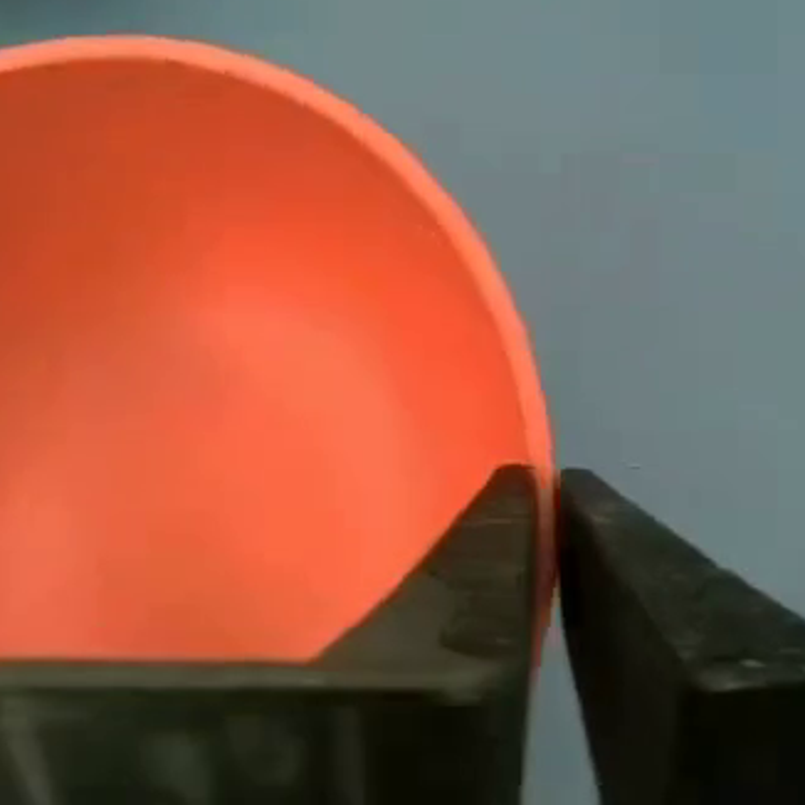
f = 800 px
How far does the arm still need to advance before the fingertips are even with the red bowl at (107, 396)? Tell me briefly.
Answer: That'd be 0.046 meters.
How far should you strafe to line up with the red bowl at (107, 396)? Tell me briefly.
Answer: Maybe 0.079 meters to the left.
